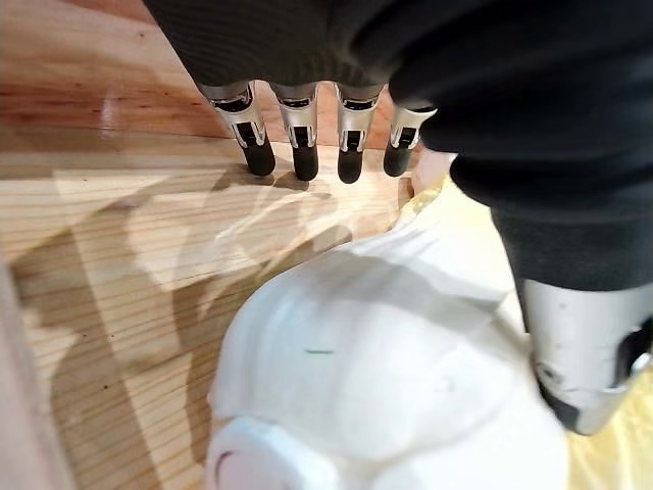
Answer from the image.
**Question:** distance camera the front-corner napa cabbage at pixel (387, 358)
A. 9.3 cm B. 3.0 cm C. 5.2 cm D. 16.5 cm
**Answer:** A. 9.3 cm

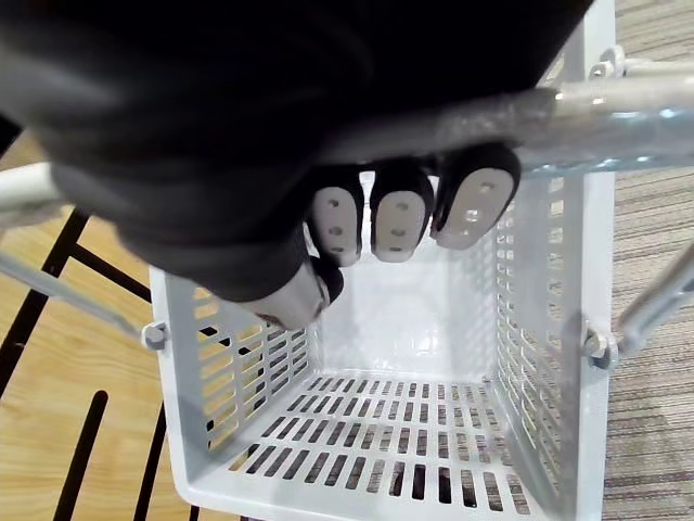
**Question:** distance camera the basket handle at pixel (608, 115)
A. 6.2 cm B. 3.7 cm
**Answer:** A. 6.2 cm

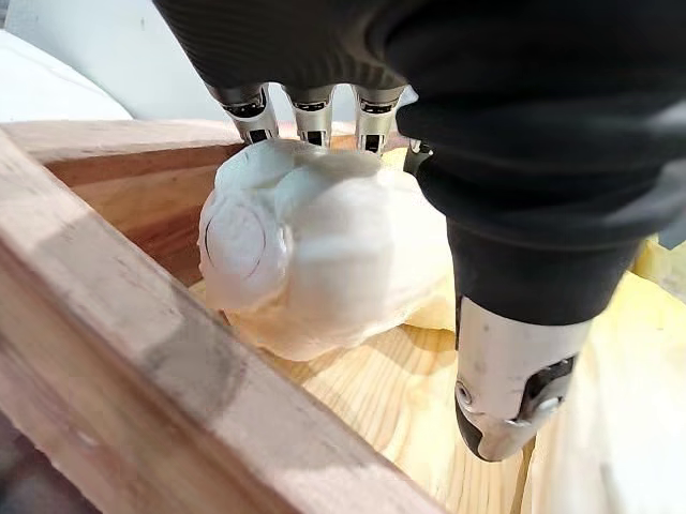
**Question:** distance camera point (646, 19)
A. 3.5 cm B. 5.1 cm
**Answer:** A. 3.5 cm

